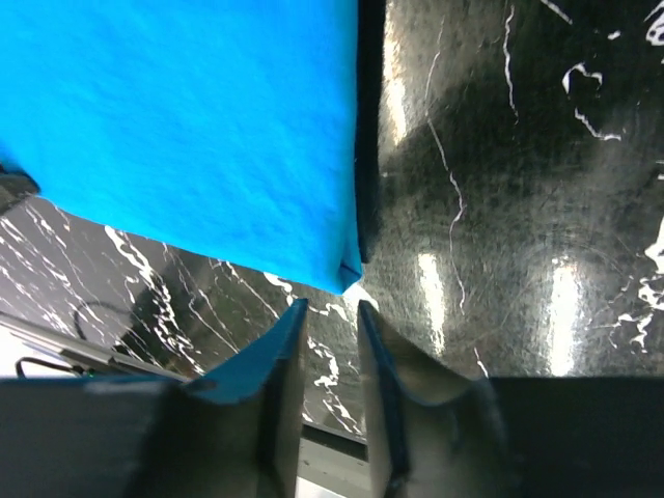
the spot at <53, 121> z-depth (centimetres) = 19.3
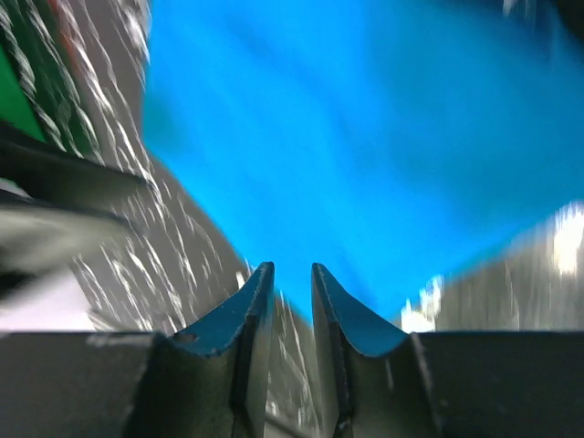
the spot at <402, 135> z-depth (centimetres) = 18.0
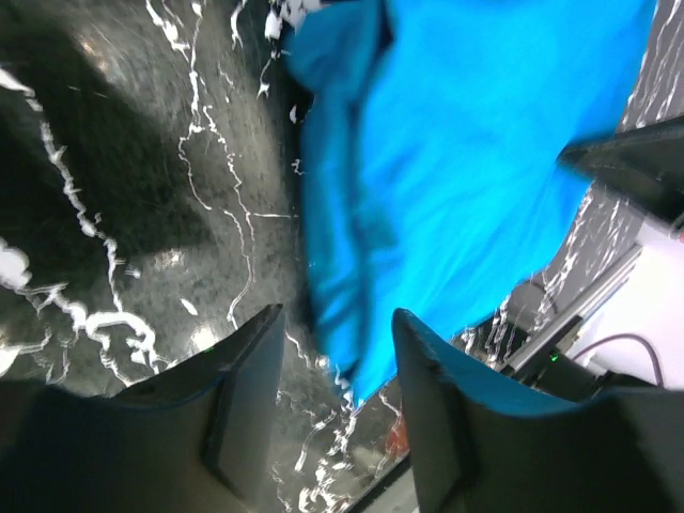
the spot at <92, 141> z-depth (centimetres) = 11.9
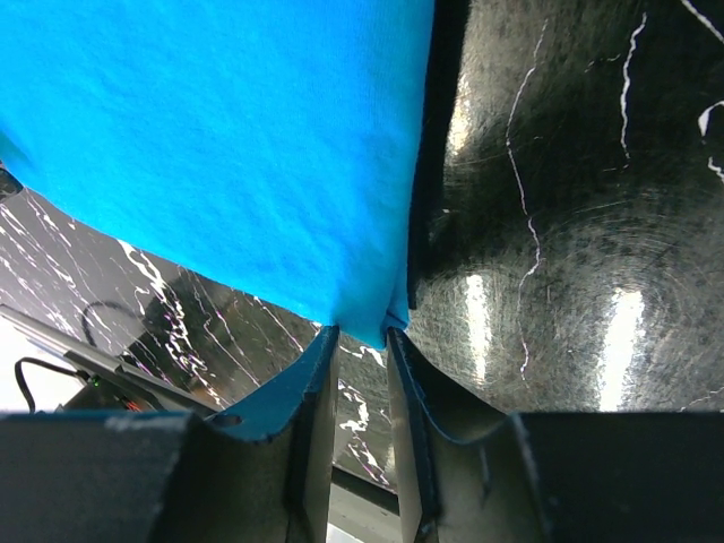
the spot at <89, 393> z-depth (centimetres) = 53.6
